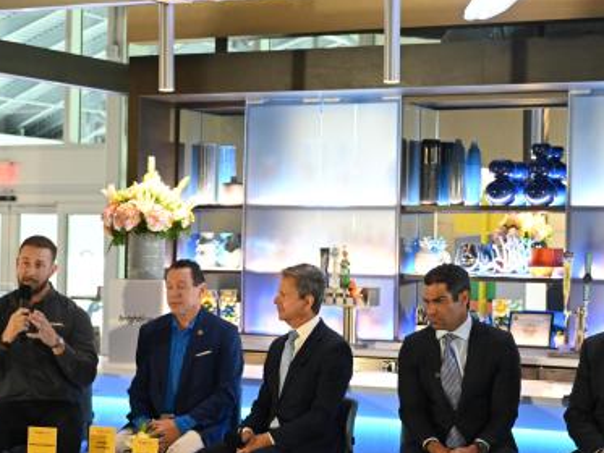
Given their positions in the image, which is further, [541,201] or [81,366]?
[541,201]

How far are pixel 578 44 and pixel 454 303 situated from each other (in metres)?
2.37

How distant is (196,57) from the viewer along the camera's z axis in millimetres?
8396

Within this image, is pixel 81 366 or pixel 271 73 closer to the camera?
pixel 81 366

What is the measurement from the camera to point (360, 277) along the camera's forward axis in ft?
26.6

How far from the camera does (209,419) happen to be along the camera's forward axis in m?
5.83

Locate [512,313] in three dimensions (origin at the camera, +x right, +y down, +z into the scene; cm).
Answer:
(112, 46, 756)

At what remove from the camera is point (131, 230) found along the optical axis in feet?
24.7

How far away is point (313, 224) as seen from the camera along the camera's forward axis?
8.28m

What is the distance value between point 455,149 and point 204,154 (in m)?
1.57

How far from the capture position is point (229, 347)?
591cm

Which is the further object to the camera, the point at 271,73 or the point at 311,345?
the point at 271,73

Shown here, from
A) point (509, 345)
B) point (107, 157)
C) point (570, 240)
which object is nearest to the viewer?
point (509, 345)

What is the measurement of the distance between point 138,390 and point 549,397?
1713 millimetres

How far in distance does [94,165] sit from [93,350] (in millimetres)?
7668

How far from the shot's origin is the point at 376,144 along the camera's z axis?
815 cm

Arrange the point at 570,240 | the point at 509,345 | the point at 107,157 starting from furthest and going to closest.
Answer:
1. the point at 107,157
2. the point at 570,240
3. the point at 509,345

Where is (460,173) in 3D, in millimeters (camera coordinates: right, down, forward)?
(874, -290, 7872)

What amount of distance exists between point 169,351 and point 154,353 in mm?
63

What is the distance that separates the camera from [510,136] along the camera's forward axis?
7909 mm

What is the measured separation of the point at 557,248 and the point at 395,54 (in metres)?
2.44

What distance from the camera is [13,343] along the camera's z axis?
6274 millimetres

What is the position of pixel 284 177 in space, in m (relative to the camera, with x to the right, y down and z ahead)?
(-0.10, -0.29, 8.39)
